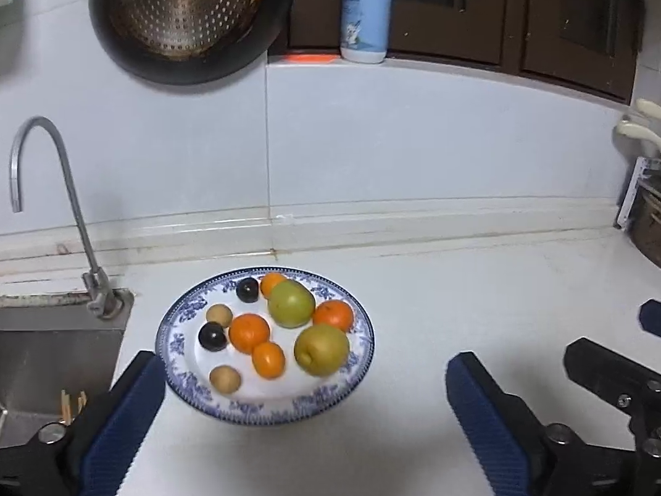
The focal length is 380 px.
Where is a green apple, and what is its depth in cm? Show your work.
Location: (321, 349)
Opposite edges: (302, 368), (340, 330)
Size in the image = √((340 - 302)² + (368 - 330)²) = 54 px
Physical size ≈ 4.8 cm
Distance = focal length × physical size / size in the image = 380 × 4.8 / 54 = 33.8 cm
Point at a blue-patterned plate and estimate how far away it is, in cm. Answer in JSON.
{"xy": [297, 396], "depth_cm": 31.8}
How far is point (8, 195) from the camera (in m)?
0.421
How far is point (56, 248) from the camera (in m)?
0.467
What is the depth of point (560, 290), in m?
0.453
